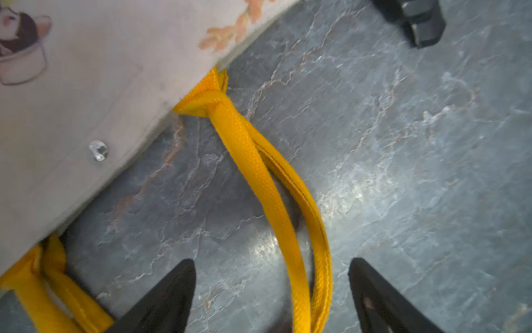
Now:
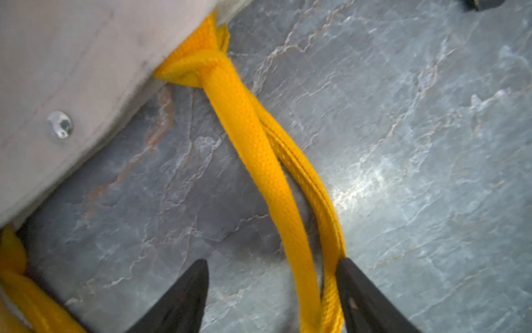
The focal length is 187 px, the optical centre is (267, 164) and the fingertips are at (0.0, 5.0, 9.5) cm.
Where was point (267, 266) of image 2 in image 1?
[265, 259]
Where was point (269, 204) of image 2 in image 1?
[263, 205]
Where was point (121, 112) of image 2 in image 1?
[146, 138]
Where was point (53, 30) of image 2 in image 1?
[94, 79]
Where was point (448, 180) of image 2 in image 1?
[411, 180]
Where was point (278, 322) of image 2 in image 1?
[276, 308]
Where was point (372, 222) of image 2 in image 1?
[350, 218]
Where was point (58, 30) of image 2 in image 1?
[98, 79]
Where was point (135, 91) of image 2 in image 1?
[158, 123]
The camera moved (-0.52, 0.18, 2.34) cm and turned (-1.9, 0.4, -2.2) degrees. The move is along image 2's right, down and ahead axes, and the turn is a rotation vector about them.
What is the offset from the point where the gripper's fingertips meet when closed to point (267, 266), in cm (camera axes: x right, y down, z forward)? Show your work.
Same point in image 1: (265, 259)
Lens distortion: small
Corrected for the turn = (265, 259) rotated by (1.9, -0.4, 2.2) degrees = (260, 251)
Parallax in y = 251 - 266 = -15 px
Pixels from centre = 251 - 164 = 87 px
Depth = (focal length * move down - pixels from centre * move ahead) / parallax = (187 * 0.18 - 87 * 2.34) / (-15) = (33.66 - 203.58) / (-15) = -169.92 / (-15) = 11.3 cm
Right of the camera ≈ 0.0 cm
Down from the camera ≈ 5.8 cm
Offset = (right, down, depth) - fingertips = (0.0, 5.8, 11.3) - (0.0, 5.0, 9.5) = (0.0, 0.8, 1.8) cm
Would the fingertips close on that exact spot? maybe
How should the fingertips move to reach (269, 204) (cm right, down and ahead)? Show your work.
Same point in image 1: (263, 205)
Lens distortion: small
Corrected for the turn = (263, 205) rotated by (1.9, -0.4, 2.2) degrees = (260, 198)
Parallax in x = 260 - 269 = -9 px, too small to triangulate
Depth ≈ 9.3 cm
Right of the camera = (x - centre x) * depth / focal length = (269 - 267) * 9.3 / 187 = 0.1 cm
Down from the camera = (y - centre y) * depth / focal length = (204 - 164) * 9.3 / 187 = 2.0 cm
Offset = (right, down, depth) - fingertips = (0.1, 2.0, 9.3) - (0.0, 5.0, 9.5) = (0.1, -3.0, -0.2) cm
Would the fingertips close on that exact spot? no
